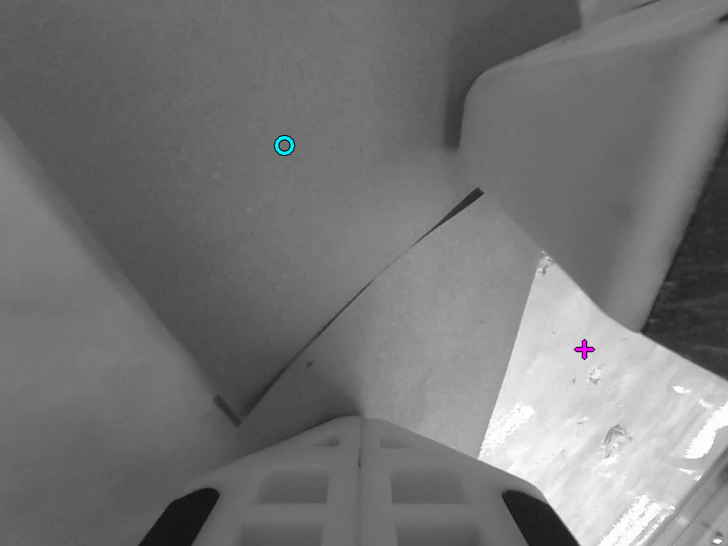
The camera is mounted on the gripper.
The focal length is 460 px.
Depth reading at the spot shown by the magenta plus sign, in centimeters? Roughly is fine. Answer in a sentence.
The spot shown by the magenta plus sign sits 13 centimetres from the camera.
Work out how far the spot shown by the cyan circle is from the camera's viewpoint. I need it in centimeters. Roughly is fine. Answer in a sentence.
The estimated depth of the spot shown by the cyan circle from the camera is 7 centimetres.
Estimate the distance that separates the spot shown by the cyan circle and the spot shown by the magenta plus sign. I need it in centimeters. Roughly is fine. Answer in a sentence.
The 3D distance between the spot shown by the cyan circle and the spot shown by the magenta plus sign comes to 11 centimetres.
